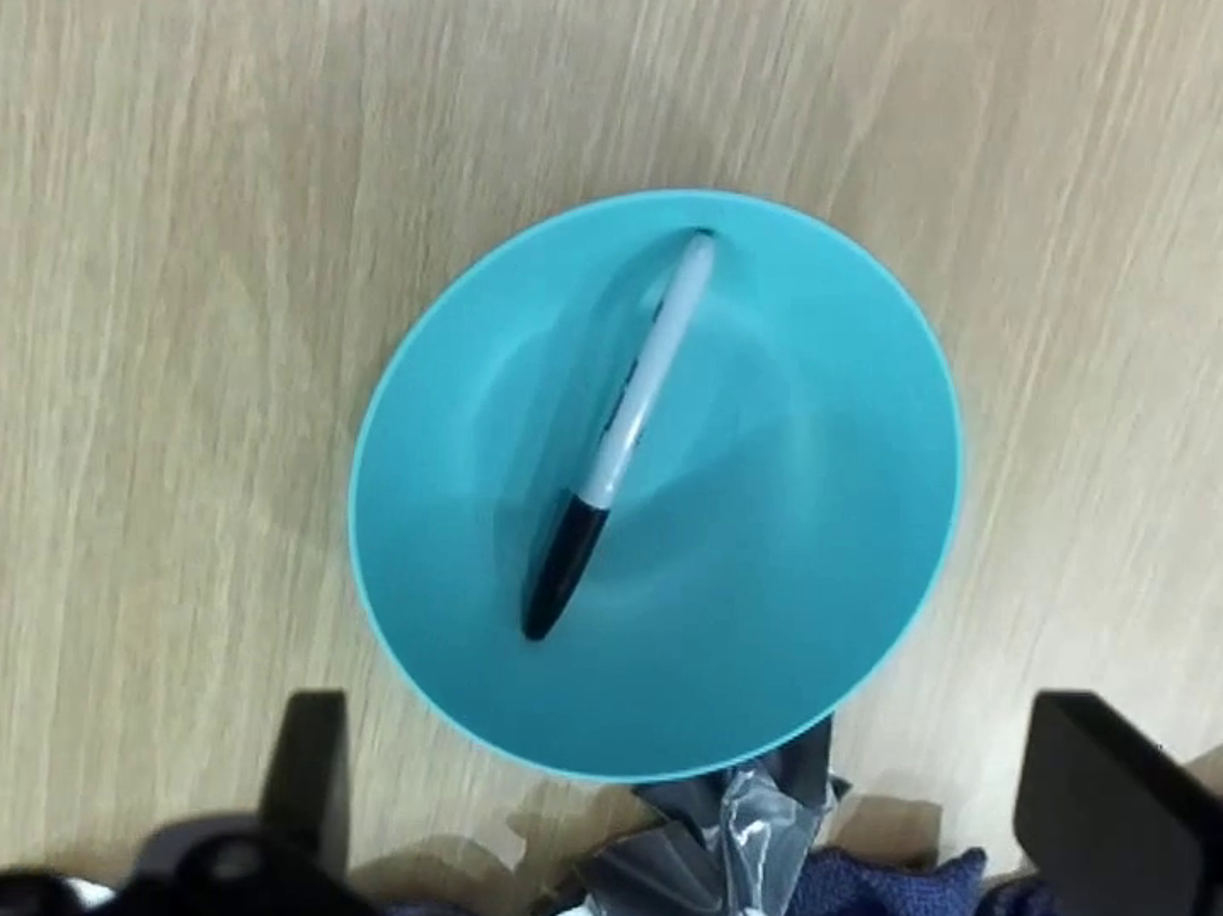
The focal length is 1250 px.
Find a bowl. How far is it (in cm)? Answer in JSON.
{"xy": [811, 542], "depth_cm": 39.4}
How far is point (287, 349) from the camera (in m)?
0.38
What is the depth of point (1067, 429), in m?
0.41
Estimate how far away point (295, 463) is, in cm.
38.8
